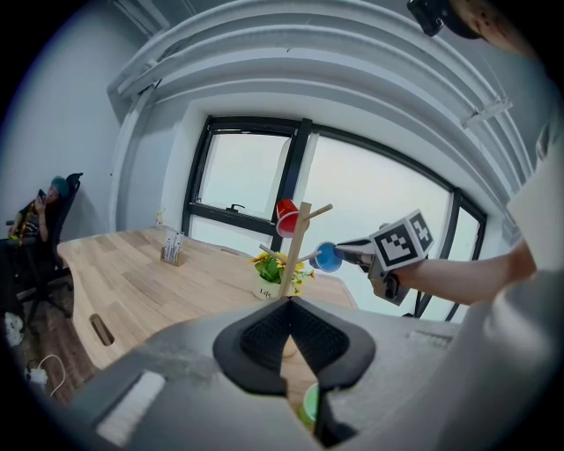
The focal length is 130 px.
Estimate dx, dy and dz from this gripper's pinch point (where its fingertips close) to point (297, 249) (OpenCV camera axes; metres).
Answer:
(0.017, -0.012, 0.150)

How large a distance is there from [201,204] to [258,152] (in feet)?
2.30

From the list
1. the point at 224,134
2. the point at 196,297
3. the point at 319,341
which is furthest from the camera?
the point at 224,134

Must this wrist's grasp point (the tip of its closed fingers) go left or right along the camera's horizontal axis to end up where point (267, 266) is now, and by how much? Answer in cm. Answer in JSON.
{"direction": "left", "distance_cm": 6.6}

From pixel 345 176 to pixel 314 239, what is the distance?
56.3 cm

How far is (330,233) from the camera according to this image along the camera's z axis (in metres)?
1.03

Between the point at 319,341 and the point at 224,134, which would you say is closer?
the point at 319,341

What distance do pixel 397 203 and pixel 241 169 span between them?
137.1 cm

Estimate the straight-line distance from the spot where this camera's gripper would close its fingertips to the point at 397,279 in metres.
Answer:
0.21

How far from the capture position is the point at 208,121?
945 millimetres

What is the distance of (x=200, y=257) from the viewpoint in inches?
23.20

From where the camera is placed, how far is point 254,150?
100.8cm

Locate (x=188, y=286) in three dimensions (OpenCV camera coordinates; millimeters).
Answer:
(-327, 197, 372)

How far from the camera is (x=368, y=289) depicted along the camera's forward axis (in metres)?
1.01

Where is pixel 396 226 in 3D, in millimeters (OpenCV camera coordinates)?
(161, -3, 159)

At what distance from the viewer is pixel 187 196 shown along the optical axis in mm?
1047

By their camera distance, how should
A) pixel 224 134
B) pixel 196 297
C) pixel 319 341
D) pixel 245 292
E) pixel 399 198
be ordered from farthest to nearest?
pixel 224 134 > pixel 399 198 > pixel 245 292 > pixel 196 297 > pixel 319 341

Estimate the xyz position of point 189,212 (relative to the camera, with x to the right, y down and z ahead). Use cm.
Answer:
(-90.2, -15.3, 110.9)

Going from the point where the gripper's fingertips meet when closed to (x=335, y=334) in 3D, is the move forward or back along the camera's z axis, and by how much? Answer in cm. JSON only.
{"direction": "back", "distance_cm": 5.1}

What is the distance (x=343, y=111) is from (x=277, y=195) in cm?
75.5

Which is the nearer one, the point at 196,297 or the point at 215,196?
the point at 196,297

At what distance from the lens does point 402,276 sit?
17.8 cm

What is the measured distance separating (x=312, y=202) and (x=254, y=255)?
0.65 meters

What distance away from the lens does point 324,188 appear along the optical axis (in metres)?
0.99

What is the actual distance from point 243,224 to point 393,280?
40.22 inches

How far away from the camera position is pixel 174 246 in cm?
46.7

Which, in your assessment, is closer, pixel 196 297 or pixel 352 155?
pixel 196 297
